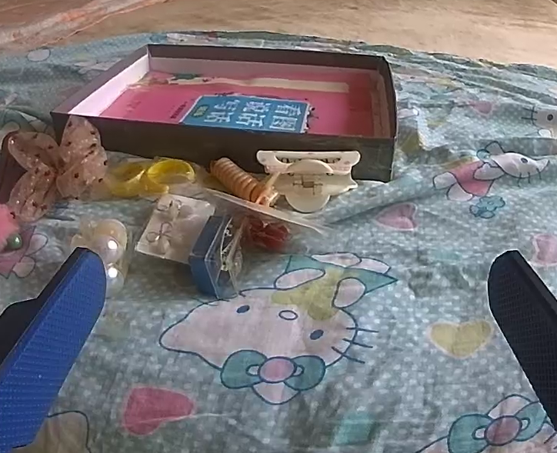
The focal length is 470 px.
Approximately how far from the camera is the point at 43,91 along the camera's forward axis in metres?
0.524

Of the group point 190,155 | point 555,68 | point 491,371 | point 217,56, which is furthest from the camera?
point 555,68

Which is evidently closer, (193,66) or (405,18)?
(193,66)

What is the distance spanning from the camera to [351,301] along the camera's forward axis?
267 mm

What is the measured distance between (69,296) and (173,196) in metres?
0.235

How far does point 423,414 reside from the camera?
0.702 ft

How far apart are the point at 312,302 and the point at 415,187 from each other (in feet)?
0.412

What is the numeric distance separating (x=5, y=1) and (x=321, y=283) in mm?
1487

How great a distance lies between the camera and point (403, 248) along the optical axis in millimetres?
300

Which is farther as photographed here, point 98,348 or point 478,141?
point 478,141

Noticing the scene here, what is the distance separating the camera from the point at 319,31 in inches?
29.09

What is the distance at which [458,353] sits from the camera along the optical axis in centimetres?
23.6

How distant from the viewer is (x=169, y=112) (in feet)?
1.542

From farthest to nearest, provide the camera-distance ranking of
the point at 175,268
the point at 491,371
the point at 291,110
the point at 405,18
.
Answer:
the point at 405,18 → the point at 291,110 → the point at 175,268 → the point at 491,371

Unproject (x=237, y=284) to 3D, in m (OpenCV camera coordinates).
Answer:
(-0.024, 0.035, 0.282)

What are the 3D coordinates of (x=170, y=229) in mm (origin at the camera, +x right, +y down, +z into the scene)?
(-69, 3, 299)

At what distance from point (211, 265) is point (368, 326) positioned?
0.093 metres

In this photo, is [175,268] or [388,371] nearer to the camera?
[388,371]

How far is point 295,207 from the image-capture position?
0.336 metres

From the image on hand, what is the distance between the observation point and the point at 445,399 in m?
0.217

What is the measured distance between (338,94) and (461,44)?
0.361m

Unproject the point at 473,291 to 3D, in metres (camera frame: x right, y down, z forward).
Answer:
(0.117, 0.044, 0.271)

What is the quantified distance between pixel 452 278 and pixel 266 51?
37.8cm
